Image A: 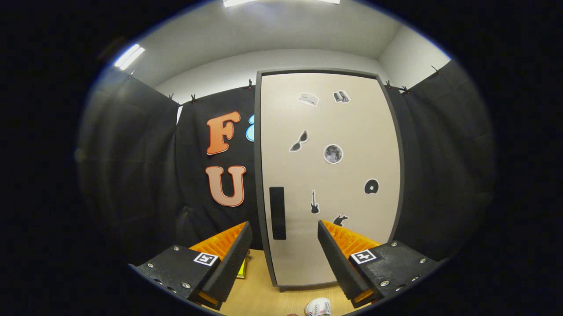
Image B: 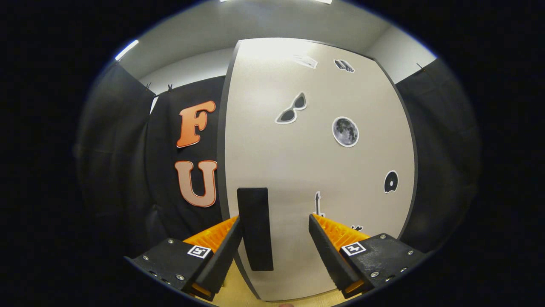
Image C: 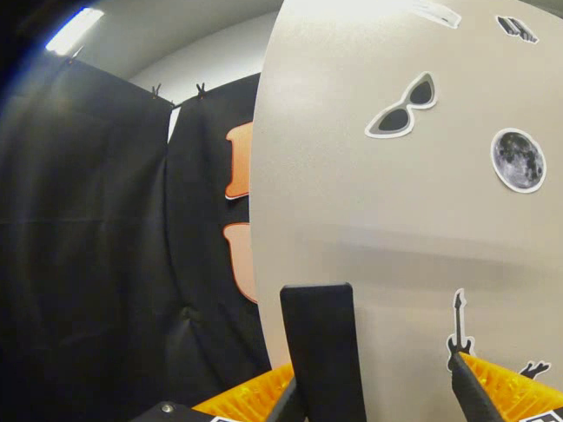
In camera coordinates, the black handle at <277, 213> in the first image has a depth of 30.9 centimeters.
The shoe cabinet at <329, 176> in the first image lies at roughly 30.2 centimeters from the camera.
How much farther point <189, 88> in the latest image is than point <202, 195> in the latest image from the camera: 18.2 centimeters.
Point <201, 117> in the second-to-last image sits 68.3 centimeters from the camera.
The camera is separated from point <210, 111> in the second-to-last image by 68.5 centimeters.
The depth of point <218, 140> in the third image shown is 99.7 centimeters.
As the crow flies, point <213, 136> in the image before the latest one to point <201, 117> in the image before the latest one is 16.4 centimeters.
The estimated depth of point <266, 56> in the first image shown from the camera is 109.6 centimeters.
